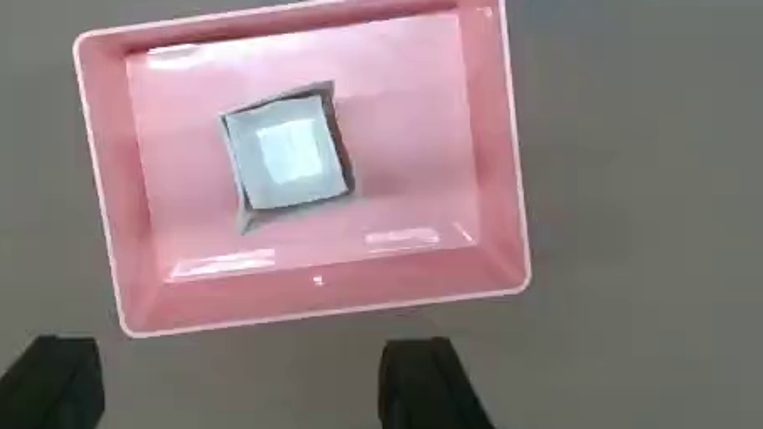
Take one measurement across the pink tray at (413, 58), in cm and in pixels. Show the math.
Physical span ≈ 32.1 cm
Edge pixels: (96, 185), (515, 133)
Span in pixels = √((515 − 96)² + (185 − 133)²) = 422 px
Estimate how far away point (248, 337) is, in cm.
61.3
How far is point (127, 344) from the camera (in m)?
0.618
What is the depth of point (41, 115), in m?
0.594
